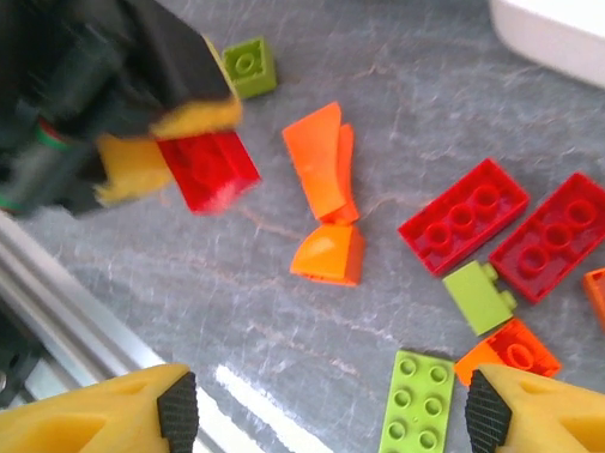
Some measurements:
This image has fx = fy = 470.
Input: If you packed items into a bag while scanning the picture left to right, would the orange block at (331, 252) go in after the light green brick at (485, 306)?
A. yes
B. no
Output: B.
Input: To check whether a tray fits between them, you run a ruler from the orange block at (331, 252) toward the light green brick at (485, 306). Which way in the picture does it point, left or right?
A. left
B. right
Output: B.
